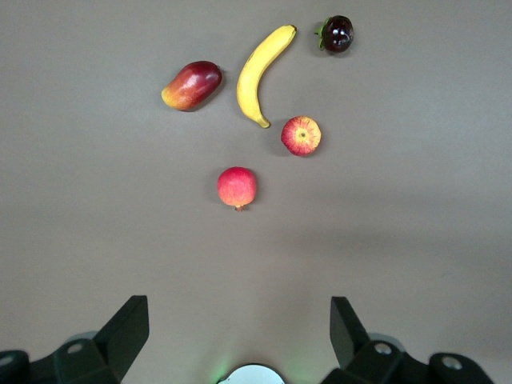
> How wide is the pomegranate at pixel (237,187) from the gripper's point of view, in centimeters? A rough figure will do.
Close to 8 cm.
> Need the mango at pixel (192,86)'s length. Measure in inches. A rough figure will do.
I'd say 5 in.
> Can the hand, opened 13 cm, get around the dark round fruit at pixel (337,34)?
Yes
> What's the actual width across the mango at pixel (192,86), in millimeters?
65 mm wide.
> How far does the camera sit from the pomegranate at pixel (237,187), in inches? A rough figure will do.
About 23 in.
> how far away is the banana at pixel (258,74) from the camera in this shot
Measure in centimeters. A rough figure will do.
It's roughly 58 cm from the lens.
